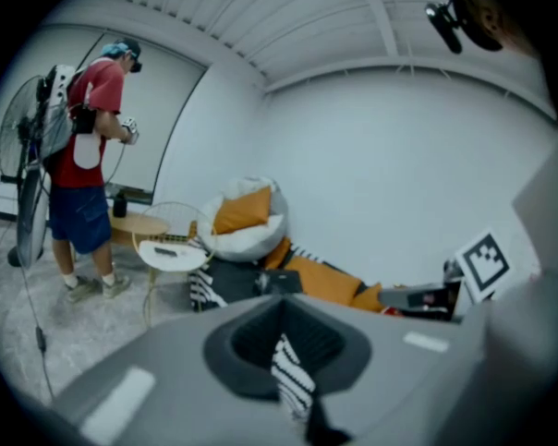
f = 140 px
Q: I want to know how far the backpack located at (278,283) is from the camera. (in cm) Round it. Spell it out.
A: seventy centimetres
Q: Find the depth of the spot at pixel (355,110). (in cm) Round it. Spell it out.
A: one hundred five centimetres
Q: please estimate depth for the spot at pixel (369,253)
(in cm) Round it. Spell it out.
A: eighty-five centimetres
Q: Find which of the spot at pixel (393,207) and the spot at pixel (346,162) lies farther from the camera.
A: the spot at pixel (346,162)
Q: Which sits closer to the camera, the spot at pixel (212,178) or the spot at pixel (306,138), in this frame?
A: the spot at pixel (306,138)
